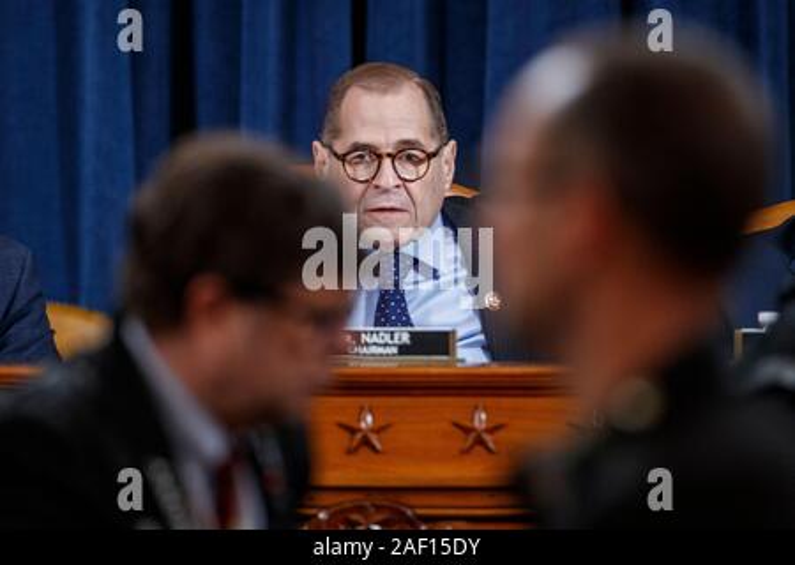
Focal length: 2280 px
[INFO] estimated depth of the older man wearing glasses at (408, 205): 313.6 centimeters.
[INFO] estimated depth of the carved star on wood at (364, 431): 261.6 centimeters.
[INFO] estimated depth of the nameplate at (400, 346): 272.1 centimeters.
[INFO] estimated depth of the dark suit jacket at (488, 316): 306.9 centimeters.
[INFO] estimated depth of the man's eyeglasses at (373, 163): 317.4 centimeters.
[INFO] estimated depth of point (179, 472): 180.9 centimeters.
